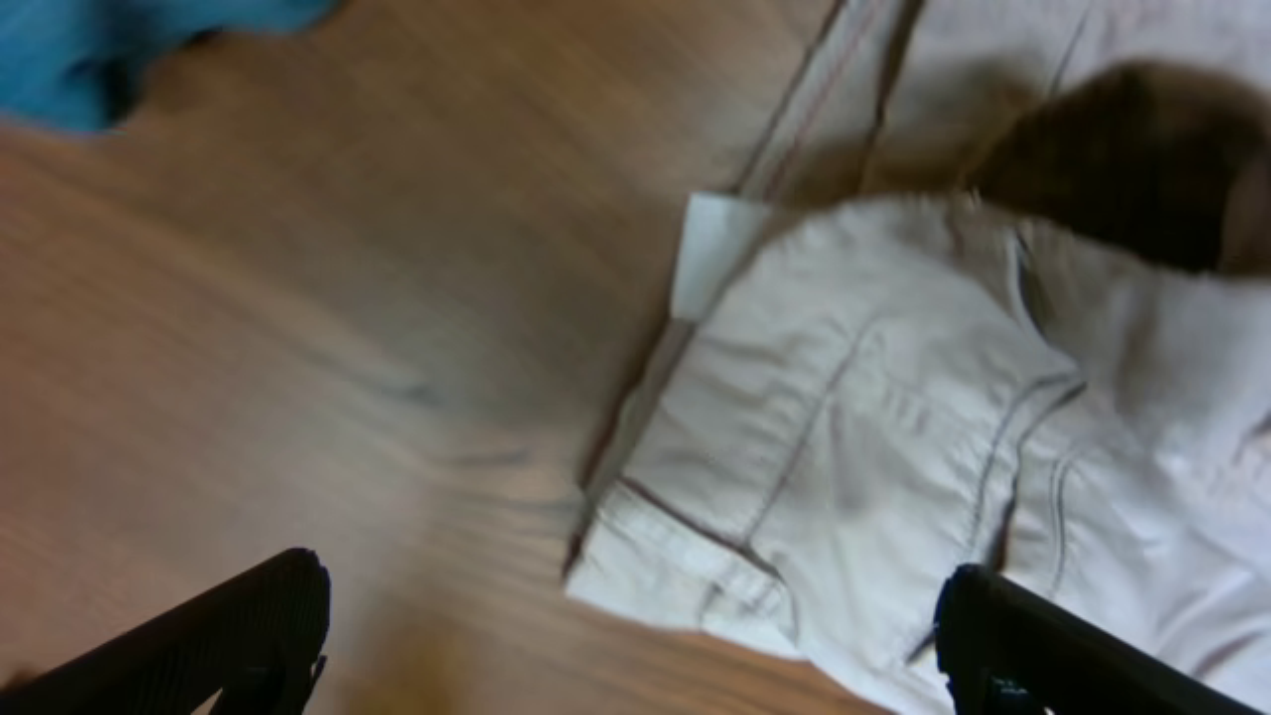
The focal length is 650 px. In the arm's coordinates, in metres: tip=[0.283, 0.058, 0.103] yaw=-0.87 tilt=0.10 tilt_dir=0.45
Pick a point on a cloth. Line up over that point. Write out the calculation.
Cloth: at (82, 46)
Spot straight below the gripper: (626, 340)
Error right in the picture ≈ -0.110 m
Error up in the picture ≈ 0.078 m
Picture right, in the arm's axes = (cos(yaw), sin(yaw)) = (cos(-0.87), sin(-0.87)) = (0.645, -0.764)
Picture up, in the arm's axes = (-sin(yaw), cos(yaw)) = (0.764, 0.645)
Move = error right × picture right + error up × picture up = -0.110 × (0.645, -0.764) + 0.078 × (0.764, 0.645) = (-0.011, 0.134) m
Target = tip + move = (0.283, 0.058) + (-0.011, 0.134) = (0.272, 0.192) m
Distance to move = √((-0.011)² + 0.134²) = 0.134 m
Lined up before the move (within 0.02 m)? 0.134 ≥ 0.02, so no
